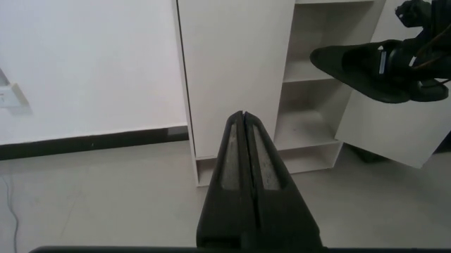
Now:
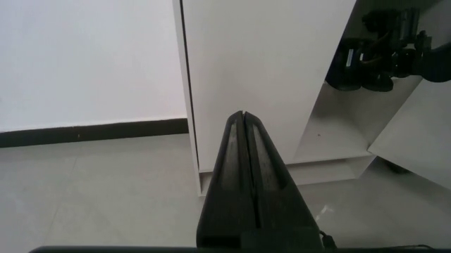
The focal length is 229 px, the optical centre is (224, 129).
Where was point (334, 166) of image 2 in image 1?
[311, 158]
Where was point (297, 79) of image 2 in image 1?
[264, 75]
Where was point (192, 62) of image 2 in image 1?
[189, 63]
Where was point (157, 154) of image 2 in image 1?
[160, 156]
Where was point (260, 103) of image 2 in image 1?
[240, 95]
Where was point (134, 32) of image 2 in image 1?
[143, 55]
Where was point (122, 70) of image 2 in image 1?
[133, 85]
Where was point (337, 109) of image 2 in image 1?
[308, 110]
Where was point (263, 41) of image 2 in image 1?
[236, 47]
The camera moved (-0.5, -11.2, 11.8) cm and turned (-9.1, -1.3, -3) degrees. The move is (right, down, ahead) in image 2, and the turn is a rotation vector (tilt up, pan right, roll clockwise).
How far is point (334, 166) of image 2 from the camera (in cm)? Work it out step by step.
In image 1: (311, 158)
Lens distortion: small
Without the rotation = (311, 158) rotated by (9.1, 1.3, 3) degrees = (315, 126)
Parallax in y = 126 - 166 = -40 px
Pixels from centre = 126 - 129 = -3 px
Depth = (focal length · move down - pixels from centre · move ahead) / parallax = (229 · (-11.2) - (-3) · 11.8) / (-40) = (-2564.8 - (-35.4)) / (-40) = -2529.4 / (-40) = 63.2 cm
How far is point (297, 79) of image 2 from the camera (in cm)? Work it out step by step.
In image 1: (264, 75)
Lens distortion: small
Without the rotation = (264, 75) rotated by (9.1, 1.3, 3) degrees = (276, 37)
Parallax in y = 37 - 79 = -42 px
Pixels from centre = 37 - 129 = -92 px
Depth = (focal length · move down - pixels from centre · move ahead) / parallax = (229 · (-11.2) - (-92) · 11.8) / (-42) = (-2564.8 - (-1085.6)) / (-42) = -1479.2 / (-42) = 35.2 cm
